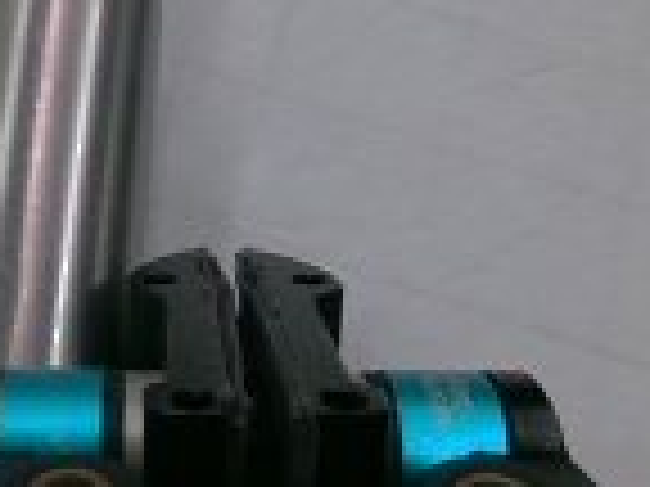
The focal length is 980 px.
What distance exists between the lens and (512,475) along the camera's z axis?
7.3cm

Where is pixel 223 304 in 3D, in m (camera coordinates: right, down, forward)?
(-0.010, 0.006, 0.091)

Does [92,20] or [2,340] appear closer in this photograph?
[2,340]

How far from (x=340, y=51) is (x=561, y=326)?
0.044 meters

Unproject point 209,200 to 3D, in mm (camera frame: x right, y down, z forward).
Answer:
(-14, -5, 119)

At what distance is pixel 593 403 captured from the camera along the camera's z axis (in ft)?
0.397

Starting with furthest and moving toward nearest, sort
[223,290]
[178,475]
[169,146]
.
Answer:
[169,146]
[223,290]
[178,475]

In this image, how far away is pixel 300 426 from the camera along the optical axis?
0.073 metres

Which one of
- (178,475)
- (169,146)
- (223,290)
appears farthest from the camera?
(169,146)

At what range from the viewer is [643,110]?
0.140 meters

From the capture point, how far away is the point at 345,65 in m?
0.132

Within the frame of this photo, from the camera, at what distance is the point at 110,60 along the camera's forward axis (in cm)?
10.8

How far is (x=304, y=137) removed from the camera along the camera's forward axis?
0.126 metres

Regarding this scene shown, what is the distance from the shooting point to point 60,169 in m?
0.094

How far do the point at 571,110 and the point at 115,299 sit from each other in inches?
2.83

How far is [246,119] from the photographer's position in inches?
4.92

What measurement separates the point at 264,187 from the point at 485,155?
2.9 centimetres

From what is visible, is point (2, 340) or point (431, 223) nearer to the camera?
point (2, 340)

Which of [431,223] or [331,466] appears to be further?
[431,223]

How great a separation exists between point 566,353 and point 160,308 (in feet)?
0.184

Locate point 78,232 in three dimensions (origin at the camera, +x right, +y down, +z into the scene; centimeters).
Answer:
(-2.4, -0.1, 9.2)

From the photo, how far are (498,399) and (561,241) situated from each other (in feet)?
0.172
